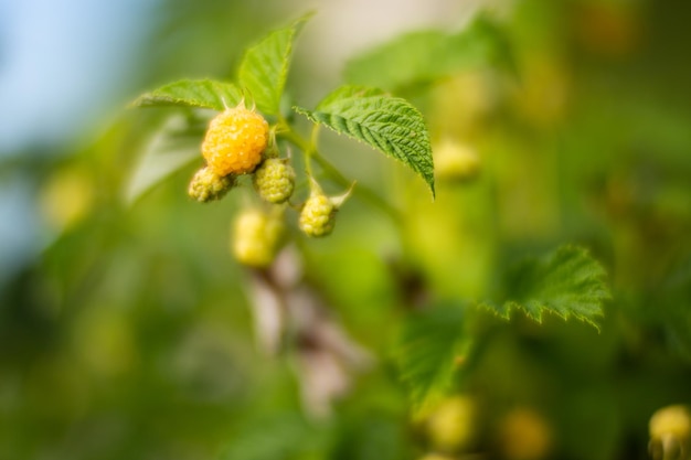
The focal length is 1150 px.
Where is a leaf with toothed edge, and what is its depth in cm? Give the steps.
Position in the image: (379, 125)
Opposite edges: (326, 97), (431, 152)
Size in pixels = √((431 - 326)² + (152 - 97)²) = 119 px
Physical size ≈ 2.9 cm
Distance = focal length · physical size / size in pixels = 1150 · 2.9 / 119 = 28.0 cm
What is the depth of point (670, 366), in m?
0.36
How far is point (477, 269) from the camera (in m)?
0.41
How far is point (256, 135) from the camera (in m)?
0.28
